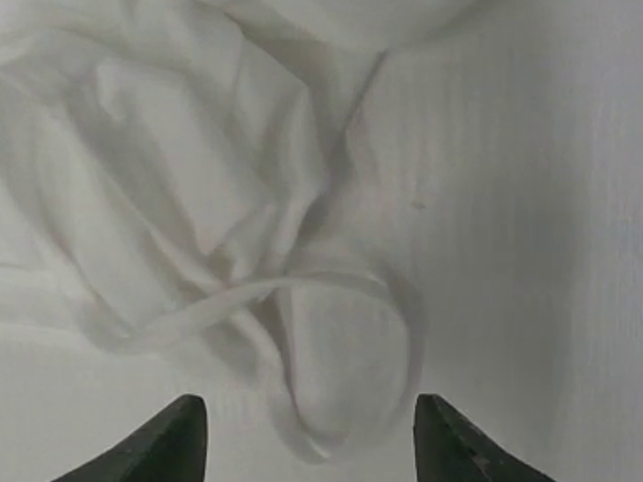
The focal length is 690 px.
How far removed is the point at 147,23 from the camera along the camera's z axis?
6.23 inches

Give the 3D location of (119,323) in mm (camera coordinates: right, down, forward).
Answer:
(-61, 25, 208)

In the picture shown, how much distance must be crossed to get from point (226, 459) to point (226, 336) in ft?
0.131

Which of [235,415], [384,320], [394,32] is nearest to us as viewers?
[394,32]

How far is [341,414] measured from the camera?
0.616 ft

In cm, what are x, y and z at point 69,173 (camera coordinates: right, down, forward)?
(-6.8, -1.8, 18.9)

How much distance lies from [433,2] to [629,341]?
0.088 meters

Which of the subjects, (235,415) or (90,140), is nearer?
(90,140)

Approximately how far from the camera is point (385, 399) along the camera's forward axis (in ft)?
0.599

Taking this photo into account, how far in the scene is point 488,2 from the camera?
0.523 ft

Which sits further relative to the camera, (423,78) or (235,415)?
(235,415)

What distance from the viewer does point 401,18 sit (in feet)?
0.498

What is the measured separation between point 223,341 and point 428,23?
10.0cm

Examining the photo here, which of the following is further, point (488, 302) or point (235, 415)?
point (235, 415)

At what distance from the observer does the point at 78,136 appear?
0.161 metres

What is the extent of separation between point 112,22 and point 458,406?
124mm

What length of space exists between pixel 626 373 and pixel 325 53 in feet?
0.343

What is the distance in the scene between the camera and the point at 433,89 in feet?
0.546

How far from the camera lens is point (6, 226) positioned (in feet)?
0.669

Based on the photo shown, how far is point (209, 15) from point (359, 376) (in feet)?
0.317

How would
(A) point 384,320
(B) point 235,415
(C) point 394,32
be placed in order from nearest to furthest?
1. (C) point 394,32
2. (A) point 384,320
3. (B) point 235,415

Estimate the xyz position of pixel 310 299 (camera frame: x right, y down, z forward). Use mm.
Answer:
(-3, 16, 186)

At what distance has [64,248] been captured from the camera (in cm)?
20.5
